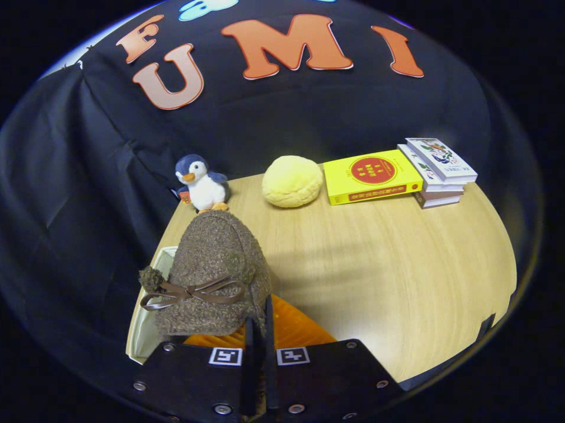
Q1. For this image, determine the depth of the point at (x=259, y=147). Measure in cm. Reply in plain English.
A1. The point at (x=259, y=147) appears at a camera distance of 71.3 cm.

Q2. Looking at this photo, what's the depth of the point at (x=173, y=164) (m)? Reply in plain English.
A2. From the lens, the point at (x=173, y=164) is about 0.828 m away.

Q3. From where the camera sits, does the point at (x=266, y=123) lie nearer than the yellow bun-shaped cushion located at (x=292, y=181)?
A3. no

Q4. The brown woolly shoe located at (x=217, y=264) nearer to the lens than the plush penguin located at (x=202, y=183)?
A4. yes

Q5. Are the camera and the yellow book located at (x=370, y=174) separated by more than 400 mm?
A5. yes

